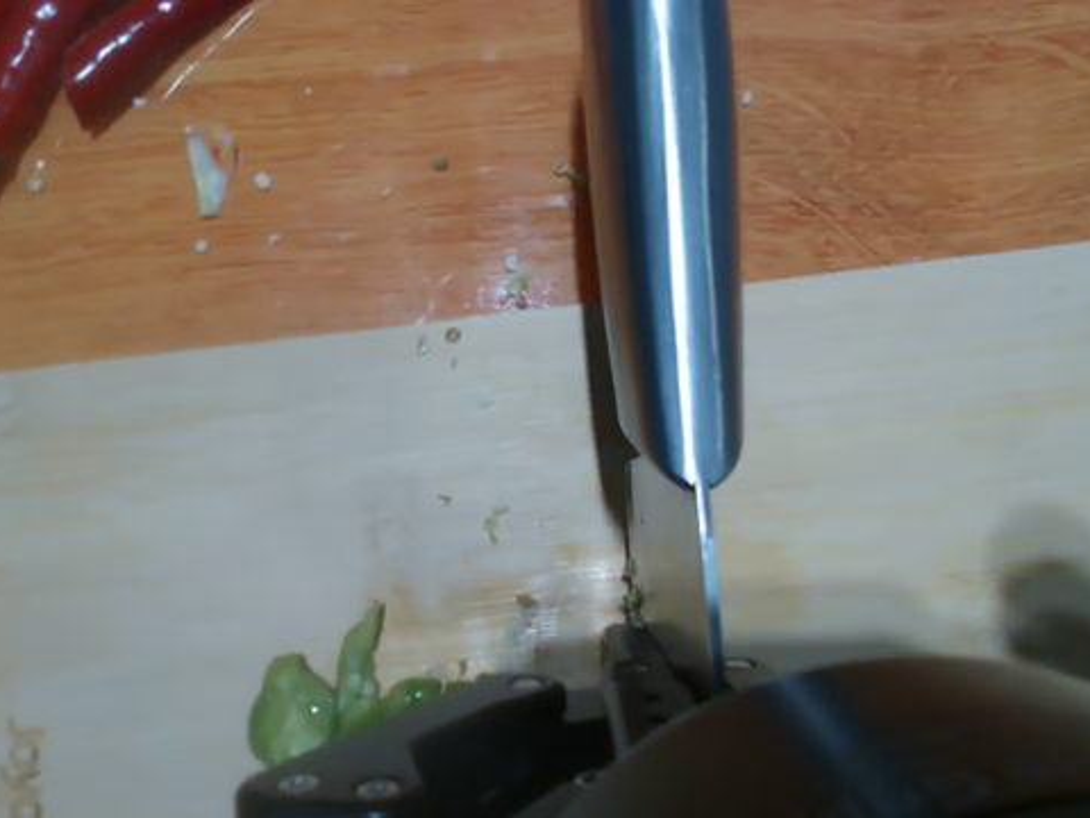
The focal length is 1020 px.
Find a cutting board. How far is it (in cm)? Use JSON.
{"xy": [173, 503], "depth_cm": 25.0}
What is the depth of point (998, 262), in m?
0.243
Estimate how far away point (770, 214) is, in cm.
26.9
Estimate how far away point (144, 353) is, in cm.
27.4
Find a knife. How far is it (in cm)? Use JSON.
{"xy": [657, 42], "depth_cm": 15.7}
